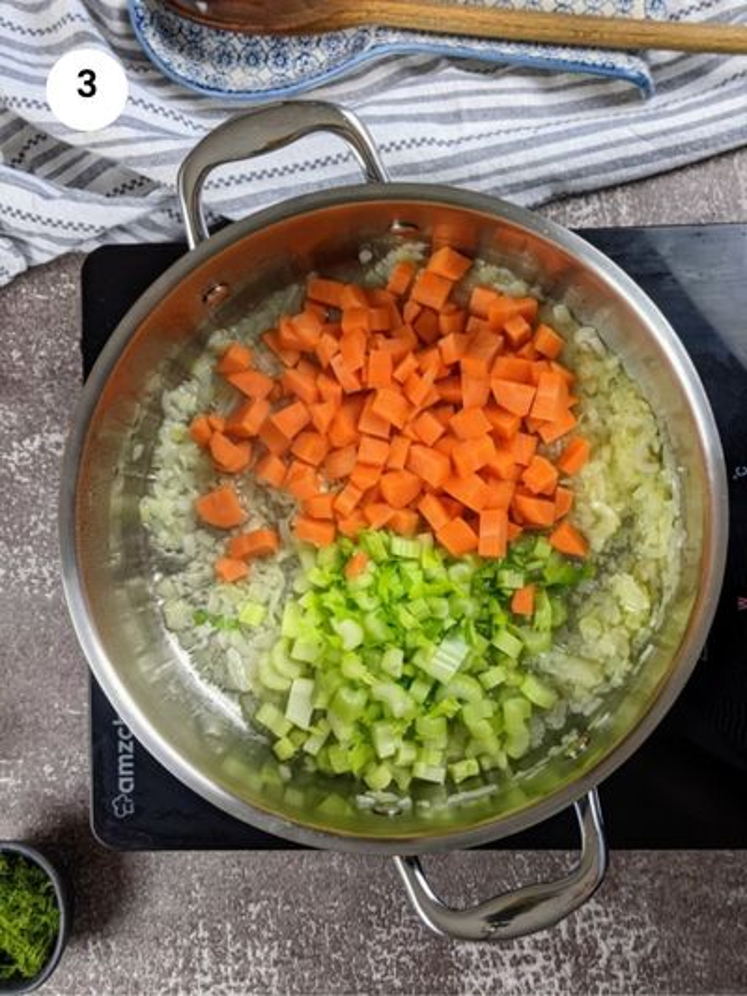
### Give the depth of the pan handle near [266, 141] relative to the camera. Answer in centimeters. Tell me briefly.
Roughly 74.9 centimetres.

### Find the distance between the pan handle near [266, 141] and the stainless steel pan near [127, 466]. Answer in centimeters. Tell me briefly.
~15.8 centimetres

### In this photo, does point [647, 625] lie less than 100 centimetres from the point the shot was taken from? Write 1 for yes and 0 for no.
1

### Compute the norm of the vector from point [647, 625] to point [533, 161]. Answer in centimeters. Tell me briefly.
The distance is about 22.8 centimetres.

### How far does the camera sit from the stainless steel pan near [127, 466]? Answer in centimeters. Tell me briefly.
The stainless steel pan near [127, 466] sits about 80.3 centimetres away.

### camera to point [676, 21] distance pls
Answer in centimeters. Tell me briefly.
Roughly 84.6 centimetres from the viewpoint.

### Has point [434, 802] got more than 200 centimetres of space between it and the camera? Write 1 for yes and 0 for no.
0

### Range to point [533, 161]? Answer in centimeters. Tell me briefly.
85.0 centimetres from the camera.

